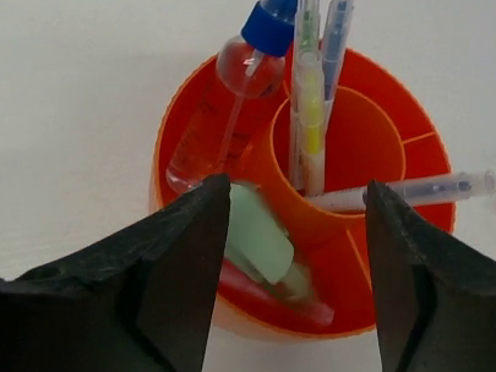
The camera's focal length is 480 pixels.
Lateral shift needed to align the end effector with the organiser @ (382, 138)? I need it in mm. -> Should be 38 millimeters right.
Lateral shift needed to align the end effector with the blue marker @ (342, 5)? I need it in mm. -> Should be 16 millimeters right.
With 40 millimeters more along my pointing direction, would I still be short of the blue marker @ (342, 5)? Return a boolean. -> True
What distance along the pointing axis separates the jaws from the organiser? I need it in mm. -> Approx. 61 millimeters.
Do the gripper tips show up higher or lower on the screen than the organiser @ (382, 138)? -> In the shot, the gripper tips appear lower than the organiser @ (382, 138).
